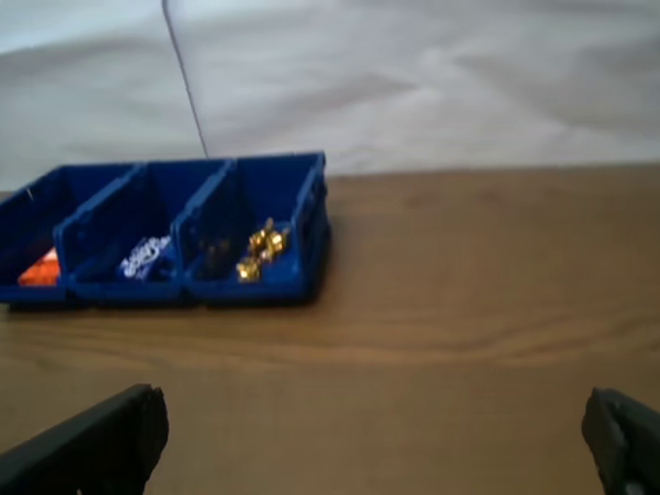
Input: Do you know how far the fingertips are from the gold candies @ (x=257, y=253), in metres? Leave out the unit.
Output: 0.359
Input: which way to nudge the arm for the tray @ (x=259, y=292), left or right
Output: left
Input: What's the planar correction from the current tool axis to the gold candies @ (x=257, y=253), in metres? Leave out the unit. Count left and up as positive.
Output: [0.125, -0.135]
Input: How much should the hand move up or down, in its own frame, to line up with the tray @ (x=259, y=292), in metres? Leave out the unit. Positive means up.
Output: -0.125
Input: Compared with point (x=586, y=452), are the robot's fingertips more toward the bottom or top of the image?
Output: top
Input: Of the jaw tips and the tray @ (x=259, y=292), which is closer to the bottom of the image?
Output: the jaw tips
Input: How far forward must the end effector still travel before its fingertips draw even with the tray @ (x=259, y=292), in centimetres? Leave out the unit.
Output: 22.7
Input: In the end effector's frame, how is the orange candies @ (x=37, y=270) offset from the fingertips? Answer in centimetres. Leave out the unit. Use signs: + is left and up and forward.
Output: [31.4, -13.2, 26.8]
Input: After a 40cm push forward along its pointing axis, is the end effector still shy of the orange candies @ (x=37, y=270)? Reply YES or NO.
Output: NO
